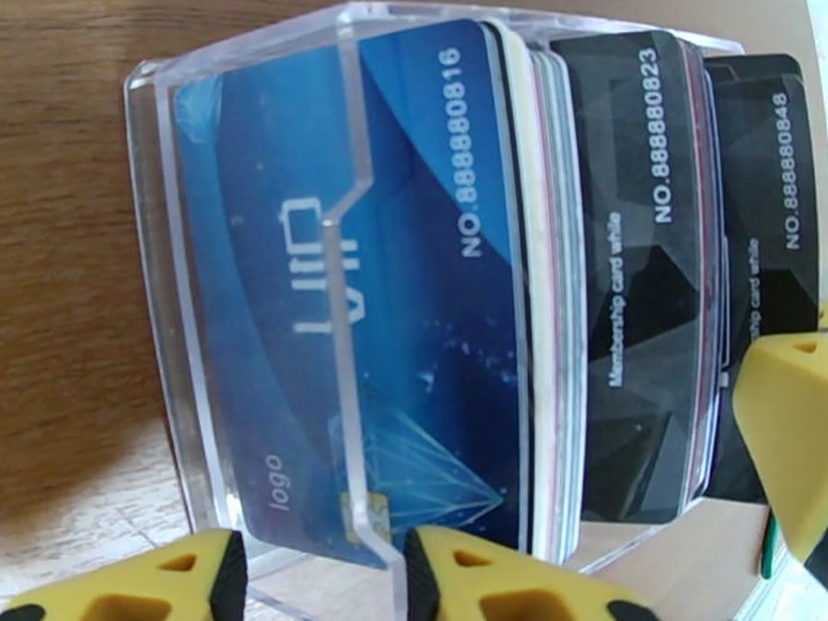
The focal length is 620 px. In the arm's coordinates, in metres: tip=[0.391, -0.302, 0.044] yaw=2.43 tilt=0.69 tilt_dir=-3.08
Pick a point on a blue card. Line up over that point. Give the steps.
Blue card: at (432, 263)
Spot straight below the gripper: (350, 542)
Offset right in the picture ≈ 0.000 m
Offset up in the picture ≈ 0.046 m
Picture right, in the arm's axes = (cos(yaw), sin(yaw)) = (cos(2.43), sin(2.43)) = (-0.757, 0.653)
Picture up, in the arm's axes = (-sin(yaw), cos(yaw)) = (-0.653, -0.757)
Move = offset right * picture right + offset up * picture up = 0.000 * (-0.757, 0.653) + 0.046 * (-0.653, -0.757) = (-0.030, -0.035) m
Goal = tip + move = (0.391, -0.302) + (-0.030, -0.035) = (0.361, -0.337) m
Length of the move = sqrt((-0.030)^2 + (-0.035)^2) = 0.046 m
Lined up before moving (within 0.02 m)? 0.046 >= 0.02, so no
